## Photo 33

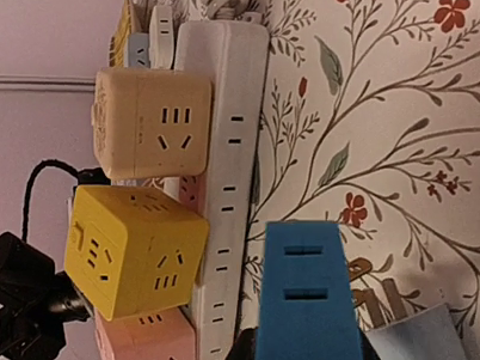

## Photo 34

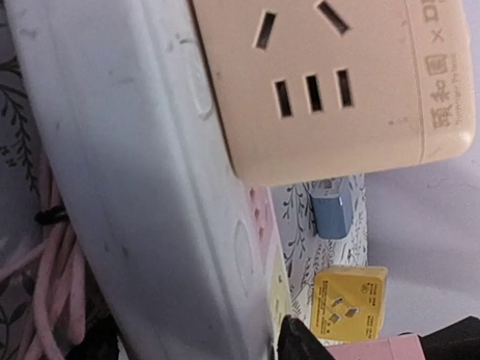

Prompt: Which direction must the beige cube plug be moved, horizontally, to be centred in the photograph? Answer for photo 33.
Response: Right.

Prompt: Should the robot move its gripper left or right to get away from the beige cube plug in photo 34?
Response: Left.

